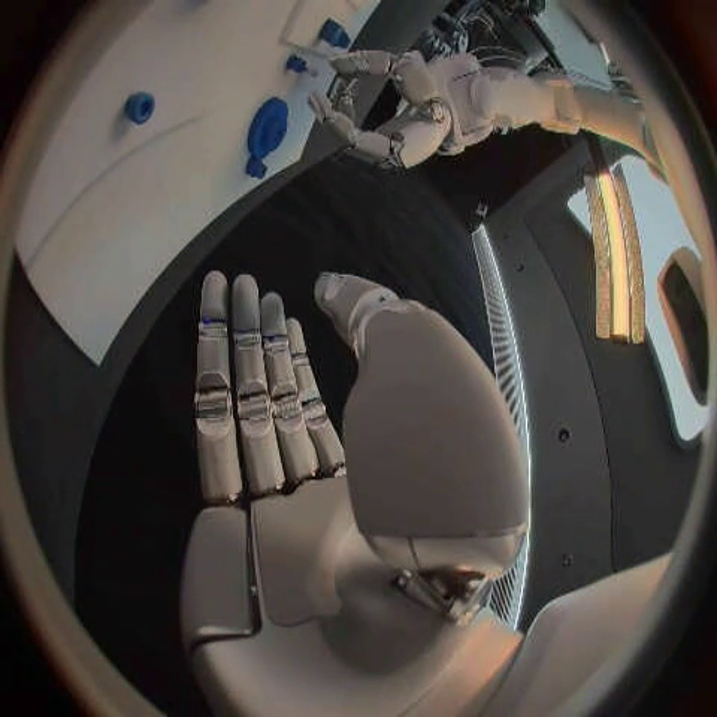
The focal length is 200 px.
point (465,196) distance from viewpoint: 238.7 centimeters
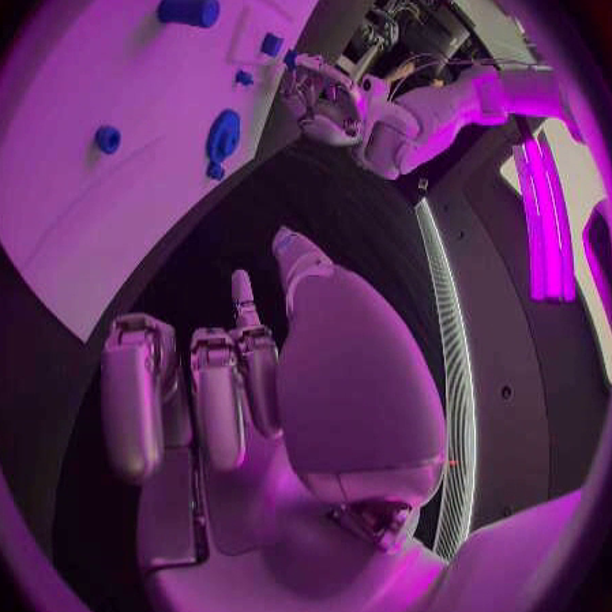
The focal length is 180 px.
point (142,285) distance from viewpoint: 18.5 centimeters
